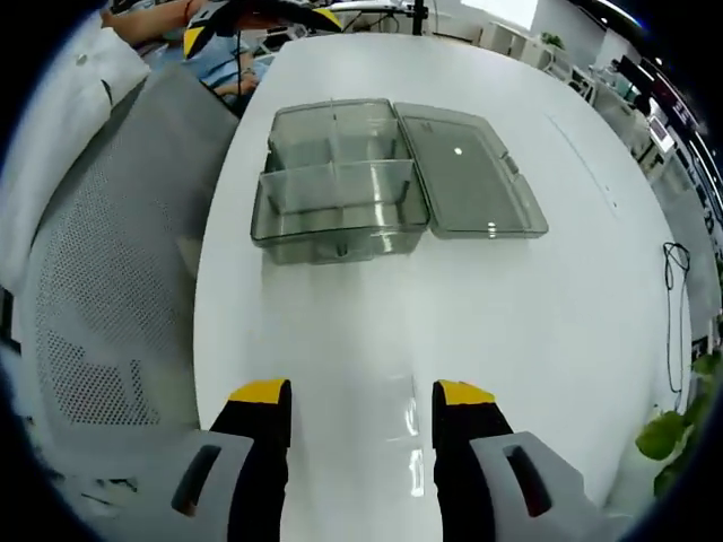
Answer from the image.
**Depth reading at pixel (238, 182)? Answer in cm.**
21.2

**How far off is pixel (381, 262) from whoever took this picture? Answer in cm.**
18.0

**distance from camera to pixel (376, 296)? Answer in cm.**
17.1

